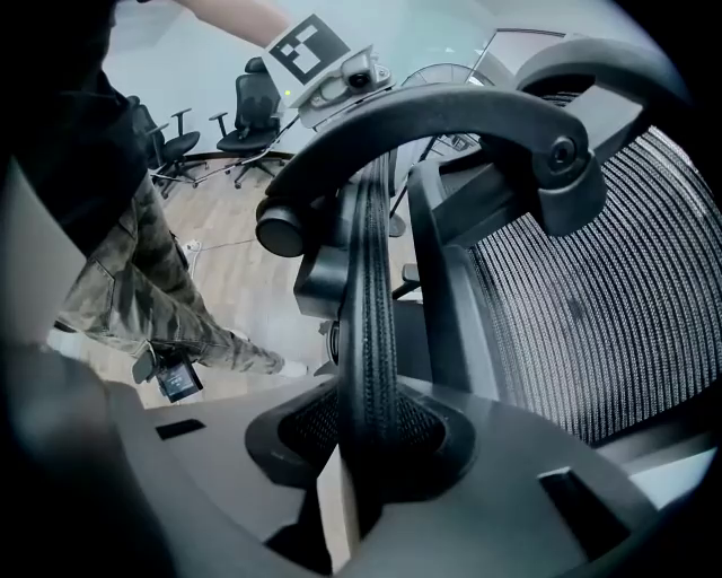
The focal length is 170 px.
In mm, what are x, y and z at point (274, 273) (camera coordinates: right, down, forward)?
(-601, -107, 1084)

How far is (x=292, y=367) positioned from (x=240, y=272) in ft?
2.361

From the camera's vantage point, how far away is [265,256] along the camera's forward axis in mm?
1115

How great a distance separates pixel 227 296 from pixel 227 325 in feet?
0.629

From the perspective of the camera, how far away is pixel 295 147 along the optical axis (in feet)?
4.996

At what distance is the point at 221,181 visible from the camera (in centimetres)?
129.0

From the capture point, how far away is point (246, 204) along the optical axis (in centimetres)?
125.5

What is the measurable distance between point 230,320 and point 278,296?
0.333 meters

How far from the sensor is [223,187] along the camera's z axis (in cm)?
126.1

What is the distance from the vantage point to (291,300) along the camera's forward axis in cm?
104.5

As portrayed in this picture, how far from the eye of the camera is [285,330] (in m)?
0.963

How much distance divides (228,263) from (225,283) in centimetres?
15.8

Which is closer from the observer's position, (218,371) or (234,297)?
(218,371)

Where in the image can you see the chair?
[586, 305]

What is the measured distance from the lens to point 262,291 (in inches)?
39.78

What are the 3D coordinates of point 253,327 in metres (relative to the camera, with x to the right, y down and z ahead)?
(-0.659, 0.232, 0.911)

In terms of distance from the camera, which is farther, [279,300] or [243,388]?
[279,300]
